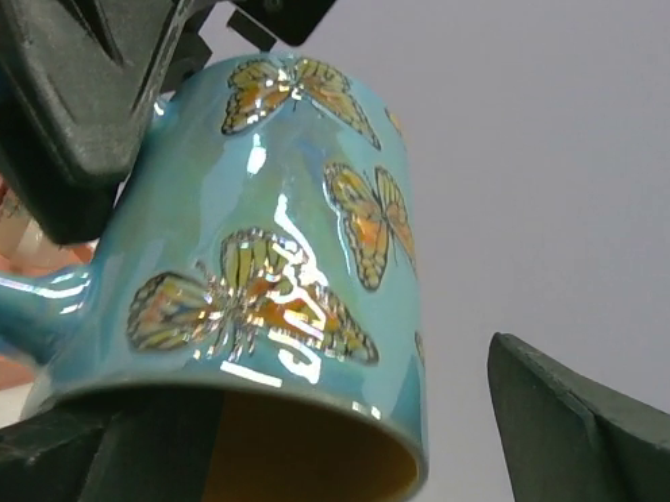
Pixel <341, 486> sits 0.137 metres from the camera.
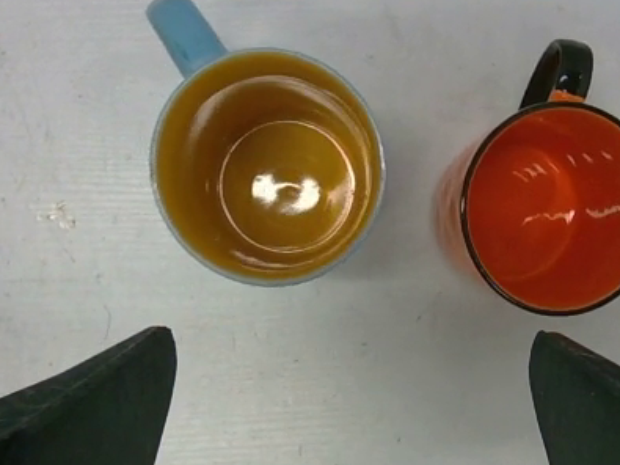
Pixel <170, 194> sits 0.233 metres from the camera.
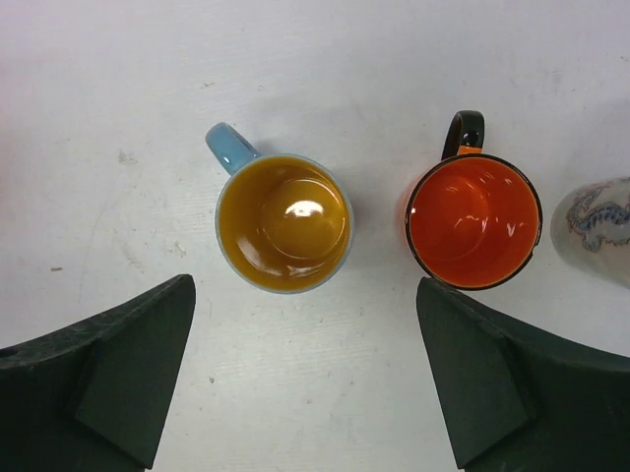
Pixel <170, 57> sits 0.345 metres from the camera.
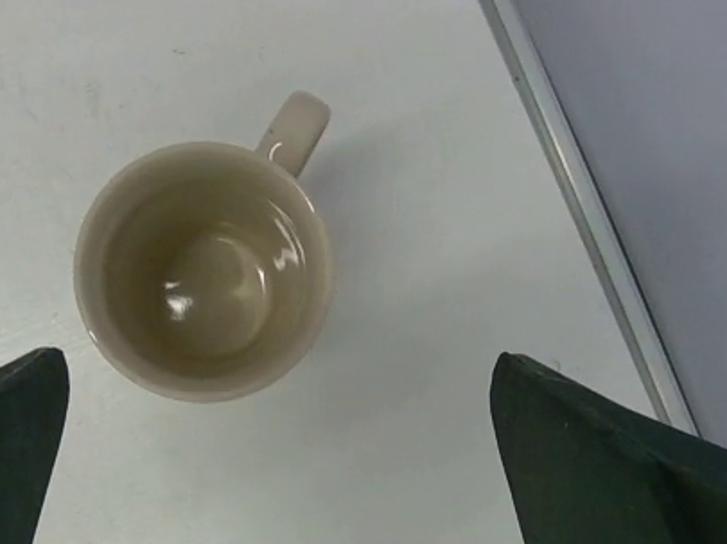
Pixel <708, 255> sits 0.407 metres from the camera.
